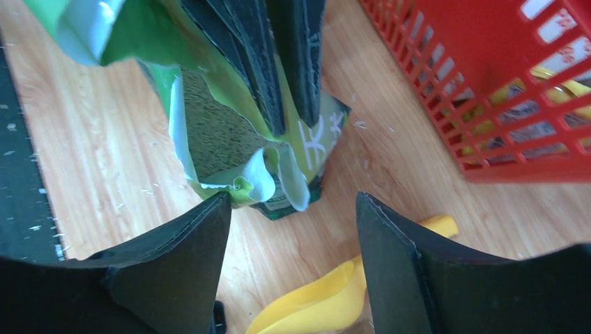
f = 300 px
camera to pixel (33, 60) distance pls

40cm

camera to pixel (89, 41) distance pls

9cm

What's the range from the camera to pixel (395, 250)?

9cm

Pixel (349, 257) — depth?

32cm

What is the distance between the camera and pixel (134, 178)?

36cm

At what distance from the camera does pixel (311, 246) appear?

33cm

